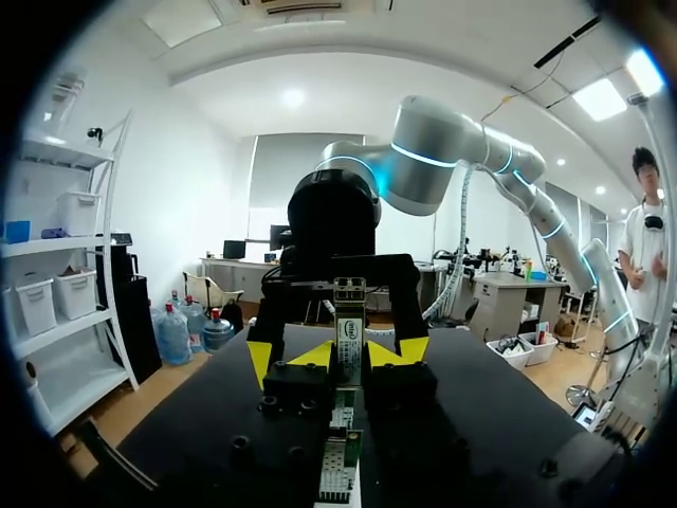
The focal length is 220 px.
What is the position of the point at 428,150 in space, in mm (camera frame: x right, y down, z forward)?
(102, -138, 247)

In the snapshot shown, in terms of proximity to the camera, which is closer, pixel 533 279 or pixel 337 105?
pixel 533 279

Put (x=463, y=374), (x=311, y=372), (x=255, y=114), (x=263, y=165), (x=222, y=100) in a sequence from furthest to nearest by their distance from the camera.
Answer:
1. (x=263, y=165)
2. (x=255, y=114)
3. (x=222, y=100)
4. (x=463, y=374)
5. (x=311, y=372)

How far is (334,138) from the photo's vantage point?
2861 mm

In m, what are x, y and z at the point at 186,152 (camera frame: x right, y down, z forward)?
(-1.816, -1.183, 1.787)

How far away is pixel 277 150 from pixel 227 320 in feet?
7.96

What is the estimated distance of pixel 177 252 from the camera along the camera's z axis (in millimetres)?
1875

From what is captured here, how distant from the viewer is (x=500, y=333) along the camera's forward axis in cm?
161.1

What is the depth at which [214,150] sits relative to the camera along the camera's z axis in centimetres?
229.7

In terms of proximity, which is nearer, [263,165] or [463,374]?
[463,374]

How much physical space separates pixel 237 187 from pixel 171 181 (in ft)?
4.36

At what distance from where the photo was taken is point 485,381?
1.128 feet

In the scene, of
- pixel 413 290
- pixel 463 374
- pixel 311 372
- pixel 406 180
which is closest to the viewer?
pixel 311 372

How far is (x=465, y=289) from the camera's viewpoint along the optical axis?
210.9cm

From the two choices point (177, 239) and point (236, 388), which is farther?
point (177, 239)

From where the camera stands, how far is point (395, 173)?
0.28 metres

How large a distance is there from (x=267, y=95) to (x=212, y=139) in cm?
97.7

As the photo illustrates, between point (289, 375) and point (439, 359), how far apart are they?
0.49 m

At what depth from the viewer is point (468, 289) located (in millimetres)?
2076

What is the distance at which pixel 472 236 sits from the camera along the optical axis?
2822mm

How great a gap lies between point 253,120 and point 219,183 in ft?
3.24

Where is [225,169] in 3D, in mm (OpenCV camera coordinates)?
(-1773, -1278, 2665)

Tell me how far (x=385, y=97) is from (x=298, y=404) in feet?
8.51
